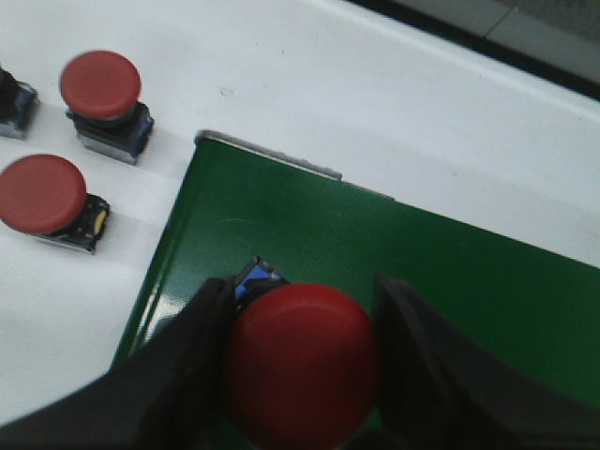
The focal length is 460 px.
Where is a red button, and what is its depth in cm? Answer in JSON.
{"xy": [42, 187], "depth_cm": 20.8}
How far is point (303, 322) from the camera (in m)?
0.11
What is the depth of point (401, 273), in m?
0.24
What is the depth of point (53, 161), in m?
0.21
